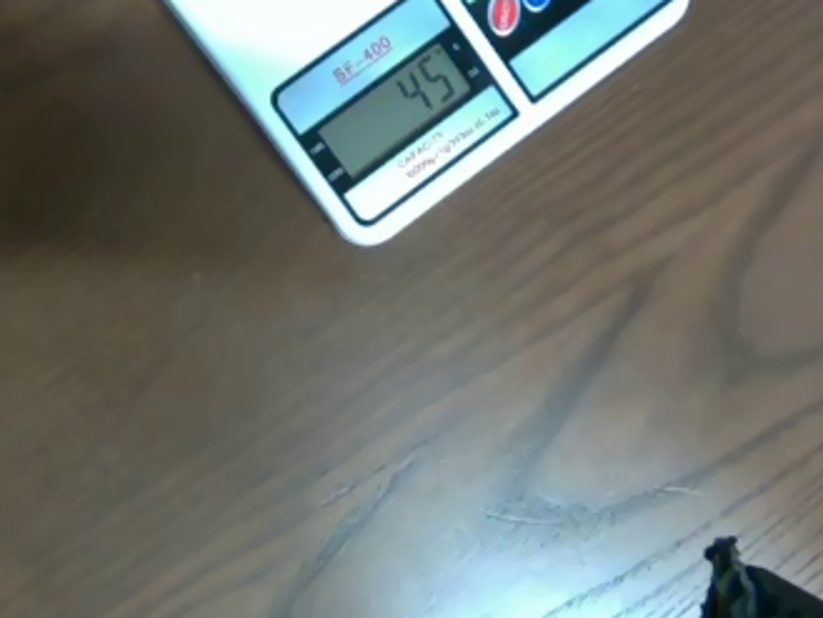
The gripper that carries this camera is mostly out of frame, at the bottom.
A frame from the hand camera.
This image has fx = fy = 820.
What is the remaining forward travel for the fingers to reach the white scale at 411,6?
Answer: Around 0.220 metres forward.
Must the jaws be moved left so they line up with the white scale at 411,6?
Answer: No.
